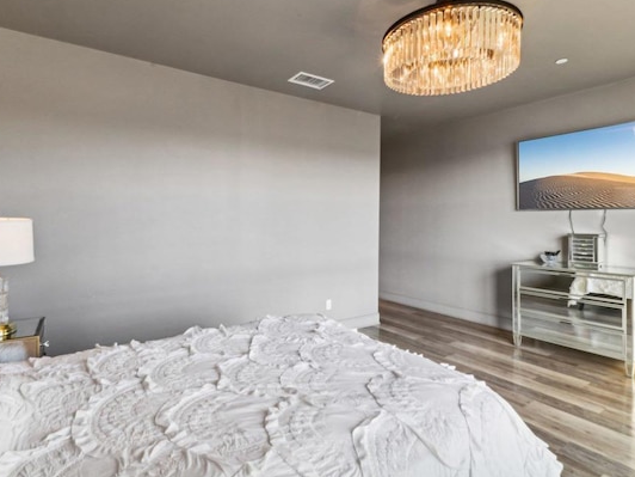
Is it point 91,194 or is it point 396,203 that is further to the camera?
point 396,203

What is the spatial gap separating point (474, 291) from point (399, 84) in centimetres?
330

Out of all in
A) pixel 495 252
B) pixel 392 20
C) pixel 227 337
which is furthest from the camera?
pixel 495 252

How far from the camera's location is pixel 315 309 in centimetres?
397

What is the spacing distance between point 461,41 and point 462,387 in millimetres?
1592

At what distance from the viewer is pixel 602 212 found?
359 centimetres

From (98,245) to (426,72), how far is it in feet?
8.68

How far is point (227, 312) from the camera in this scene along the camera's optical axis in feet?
11.0

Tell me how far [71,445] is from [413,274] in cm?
492

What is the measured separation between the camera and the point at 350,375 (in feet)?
4.78

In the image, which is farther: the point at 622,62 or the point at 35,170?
the point at 622,62

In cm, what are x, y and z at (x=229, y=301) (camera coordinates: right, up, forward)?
(-84, -61, 337)

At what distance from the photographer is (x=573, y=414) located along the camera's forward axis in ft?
7.92

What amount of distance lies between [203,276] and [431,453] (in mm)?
2600

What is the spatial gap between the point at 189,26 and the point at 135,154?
1.09 m

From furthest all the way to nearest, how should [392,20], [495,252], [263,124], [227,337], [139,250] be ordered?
1. [495,252]
2. [263,124]
3. [139,250]
4. [392,20]
5. [227,337]

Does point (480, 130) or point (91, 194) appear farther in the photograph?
point (480, 130)

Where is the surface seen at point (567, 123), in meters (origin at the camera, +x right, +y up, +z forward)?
(2.61, 1.20, 3.79)

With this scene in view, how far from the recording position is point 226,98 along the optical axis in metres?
3.33

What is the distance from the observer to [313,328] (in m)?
2.10

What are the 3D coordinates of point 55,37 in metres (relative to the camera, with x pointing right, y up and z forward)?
(-1.92, 1.46, 2.52)

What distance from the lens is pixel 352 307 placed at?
4305 mm

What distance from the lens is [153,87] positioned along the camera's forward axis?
2.95m
